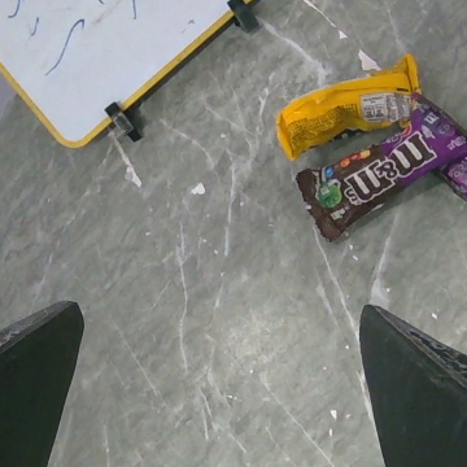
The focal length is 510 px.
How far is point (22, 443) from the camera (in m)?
0.111
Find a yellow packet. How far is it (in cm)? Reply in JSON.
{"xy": [374, 101], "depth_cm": 37.0}
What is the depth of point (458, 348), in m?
0.344
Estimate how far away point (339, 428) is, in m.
0.365
